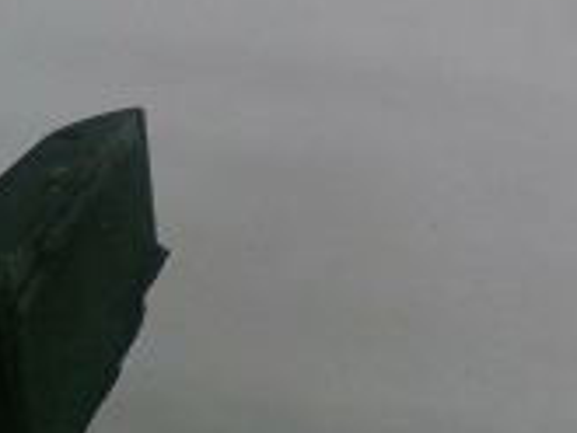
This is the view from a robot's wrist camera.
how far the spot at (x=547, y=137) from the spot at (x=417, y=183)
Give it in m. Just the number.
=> 0.036
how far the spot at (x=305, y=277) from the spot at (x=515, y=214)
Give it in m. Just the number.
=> 0.049
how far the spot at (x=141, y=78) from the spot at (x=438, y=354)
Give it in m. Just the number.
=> 0.087
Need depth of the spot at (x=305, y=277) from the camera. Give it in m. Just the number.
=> 0.150
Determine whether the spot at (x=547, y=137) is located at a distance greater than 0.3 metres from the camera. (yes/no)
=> no
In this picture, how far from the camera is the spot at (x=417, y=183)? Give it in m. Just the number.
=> 0.164
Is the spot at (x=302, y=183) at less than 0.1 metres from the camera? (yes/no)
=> no
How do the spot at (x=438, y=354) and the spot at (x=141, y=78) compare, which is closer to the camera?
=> spot at (x=438, y=354)
